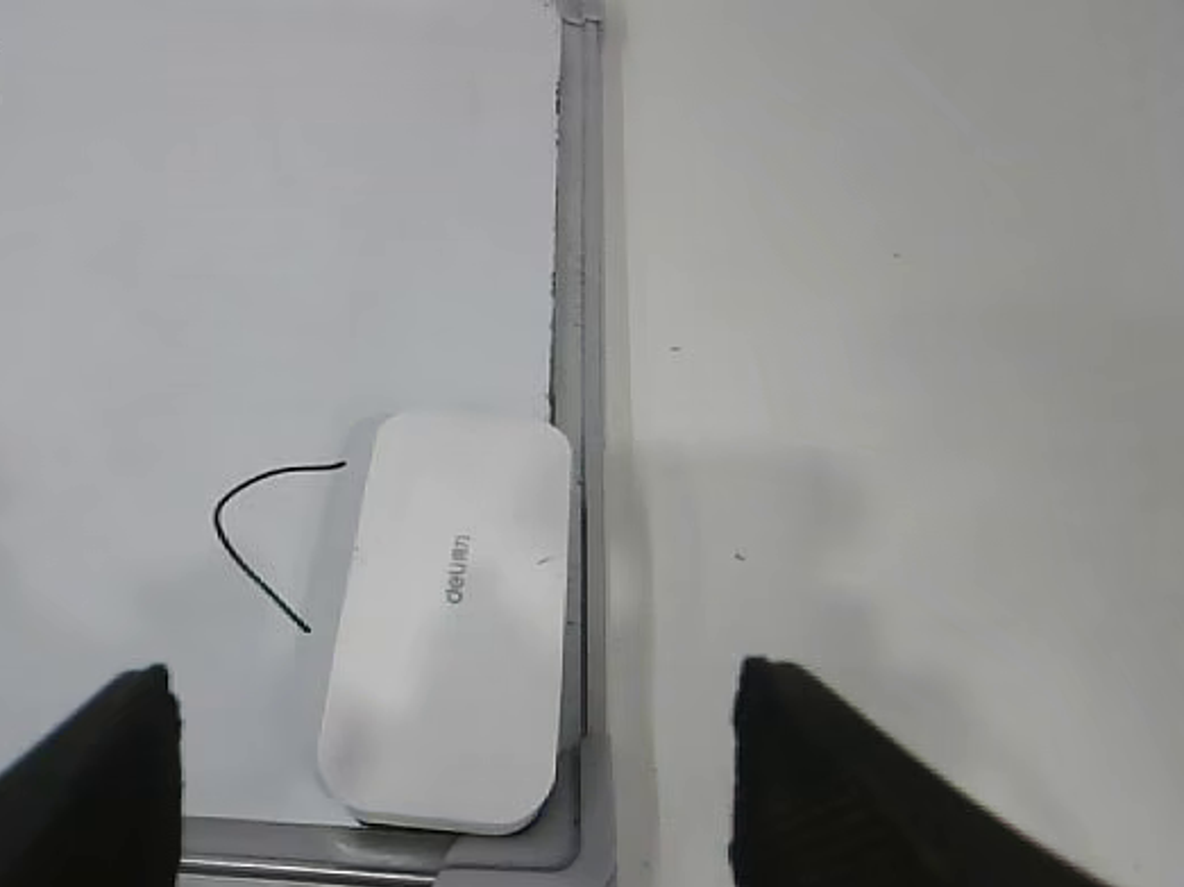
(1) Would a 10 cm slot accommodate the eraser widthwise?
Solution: Yes.
